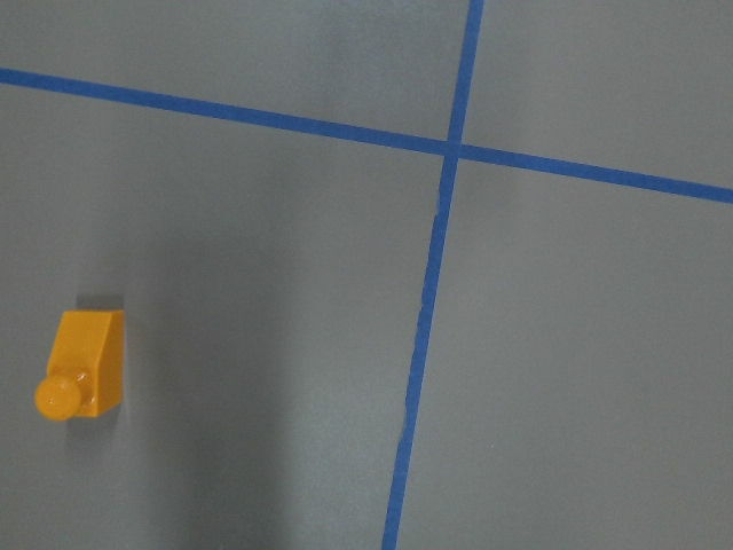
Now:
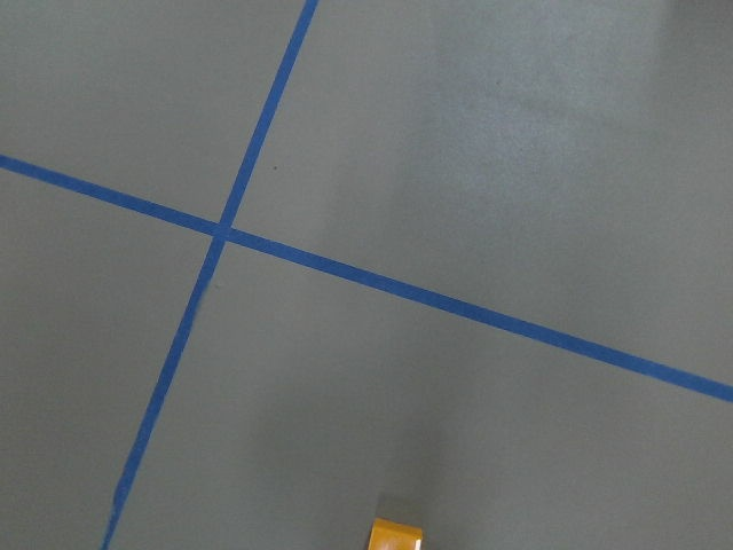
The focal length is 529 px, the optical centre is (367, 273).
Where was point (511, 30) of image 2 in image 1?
out of view
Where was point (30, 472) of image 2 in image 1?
out of view
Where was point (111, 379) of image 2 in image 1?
out of view
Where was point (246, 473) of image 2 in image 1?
out of view
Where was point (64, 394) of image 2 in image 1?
out of view
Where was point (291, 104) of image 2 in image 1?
out of view
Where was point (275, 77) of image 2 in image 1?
out of view
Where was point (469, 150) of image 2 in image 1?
out of view
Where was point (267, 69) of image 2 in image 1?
out of view
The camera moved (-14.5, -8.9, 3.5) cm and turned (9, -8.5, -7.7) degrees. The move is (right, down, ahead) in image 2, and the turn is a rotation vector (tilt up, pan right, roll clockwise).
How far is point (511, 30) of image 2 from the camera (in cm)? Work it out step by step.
Same point in image 1: out of view, so can't triangulate
Depth ~ 39.4 cm
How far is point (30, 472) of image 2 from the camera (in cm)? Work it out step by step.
Same point in image 1: out of view, so can't triangulate
Depth ~ 37.1 cm
